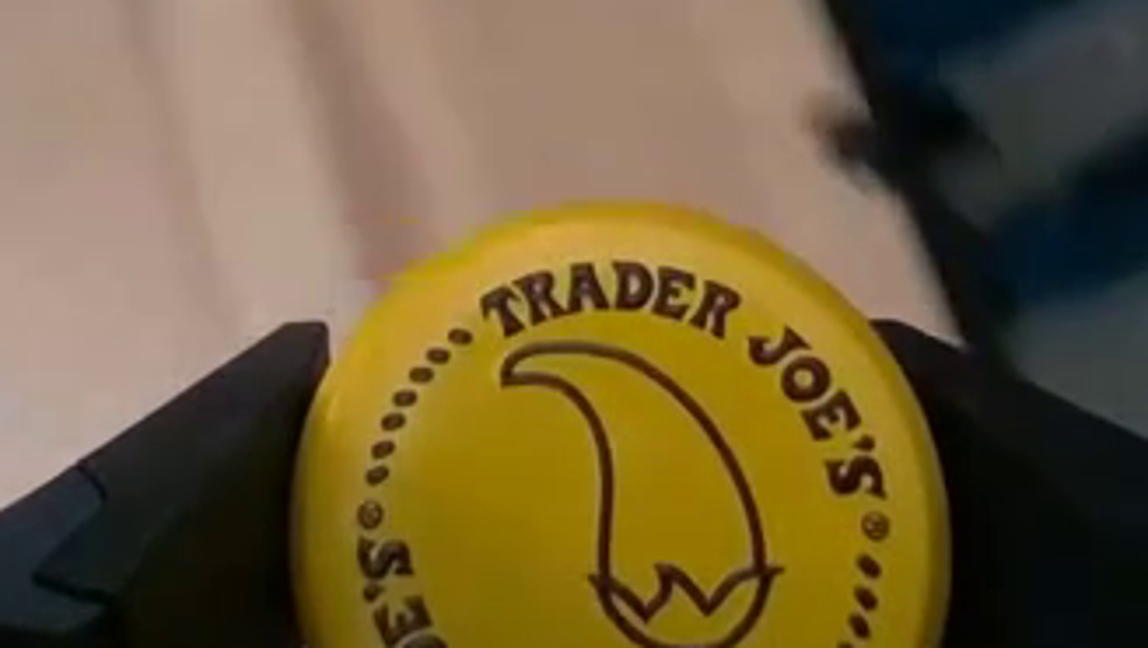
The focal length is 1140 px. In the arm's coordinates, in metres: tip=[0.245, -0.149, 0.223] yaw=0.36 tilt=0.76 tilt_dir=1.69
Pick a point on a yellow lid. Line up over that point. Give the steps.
Yellow lid: pixel (621, 506)
Where the gripper would land: (589, 392)
Error right in the picture ≈ -0.006 m, ignoring height (the point only appears right of the landing spot because of the viewpoint)
Error up in the picture ≈ -0.014 m
Picture right, in the arm's axes = (cos(yaw), sin(yaw)) = (cos(0.36), sin(0.36)) = (0.936, 0.352)
Picture up, in the arm's axes = (-sin(yaw), cos(yaw)) = (-0.352, 0.936)
Move = error right × picture right + error up × picture up = -0.006 × (0.936, 0.352) + (-0.014) × (-0.352, 0.936) = (-0.001, -0.015) m
Target = tip + move = (0.245, -0.149) + (-0.001, -0.015) = (0.244, -0.164) m
Distance to move = √((-0.001)² + (-0.015)²) = 0.015 m
Lined up to begin with (within 0.02 m)? 0.015 < 0.02, so yes
